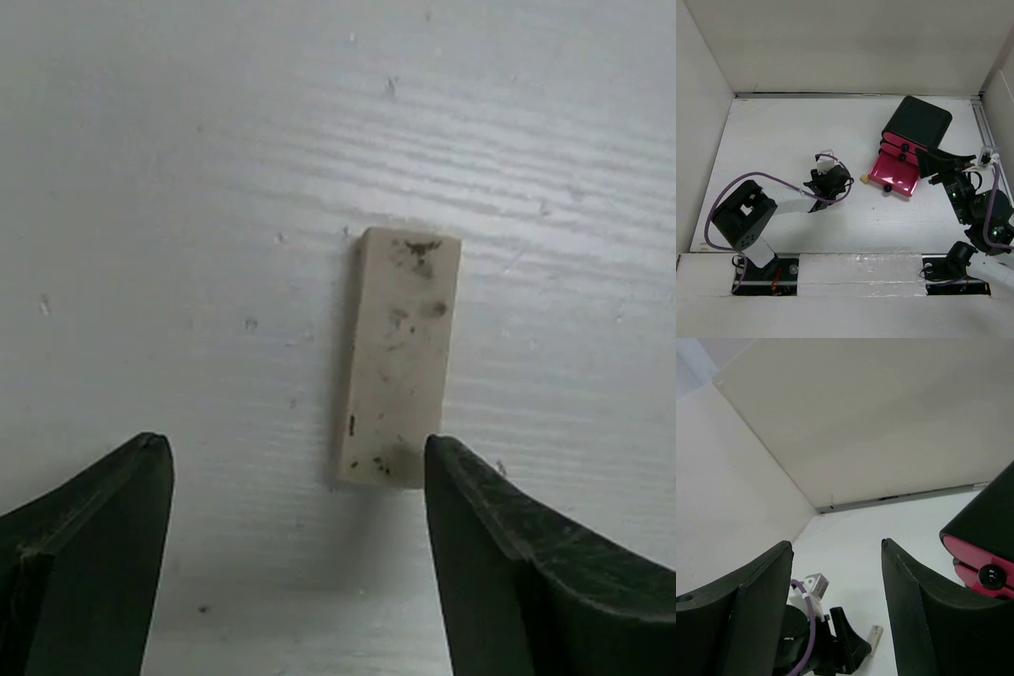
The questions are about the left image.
In this wrist-cam shot, is the small white speckled block at (396,352) on the left or the right side of the fingers?
Answer:
right
How much does the wrist need to advance for the fingertips to be even with the small white speckled block at (396,352)? Round it.
Answer:
0.02 m
